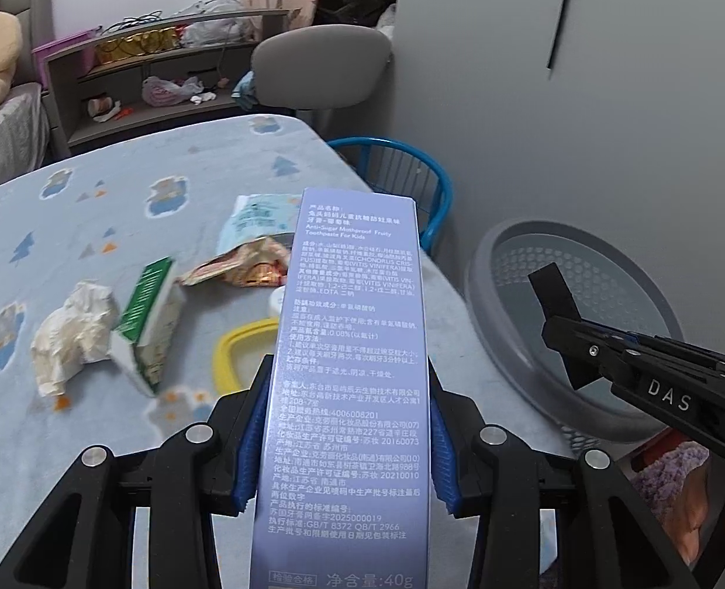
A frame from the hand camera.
<question>please estimate depth for the point at (597, 228)
Answer in a sentence.</question>
<answer>The distance between the lens and the point at (597, 228) is 47.9cm.</answer>
<question>How far into the scene is the point at (439, 192), counting from the camera? Answer in a sentence.</question>
<answer>In this image, the depth of the point at (439, 192) is roughly 74.1cm.</answer>
<question>Is the point at (107, 454) or the point at (116, 244) the nearer one? Answer in a sentence.</question>
<answer>When the point at (107, 454) and the point at (116, 244) are compared by distance to the camera, the closer is the point at (107, 454).</answer>
<question>Am I right that the point at (453, 316) is closer to the camera than the point at (331, 329), or not?</question>
<answer>Nope</answer>
<question>How far are the point at (107, 454) and the point at (439, 192) from each other? Answer in a sentence.</question>
<answer>The distance separating the point at (107, 454) and the point at (439, 192) is roughly 76.1cm.</answer>
<question>How far from the camera would you say the point at (65, 348) is? Answer in a sentence.</question>
<answer>The distance between the lens and the point at (65, 348) is 18.0cm.</answer>
<question>What distance is there between the point at (453, 316) and the point at (116, 244)? Answer in a sentence.</question>
<answer>Going straight from the point at (453, 316) to the point at (116, 244) covers 32.7cm.</answer>
<question>If you stretched a string from the point at (65, 348) straight to the point at (331, 329), how long would it be? Answer in a sentence.</question>
<answer>distance from the point at (65, 348) to the point at (331, 329) is roughly 20.9cm</answer>
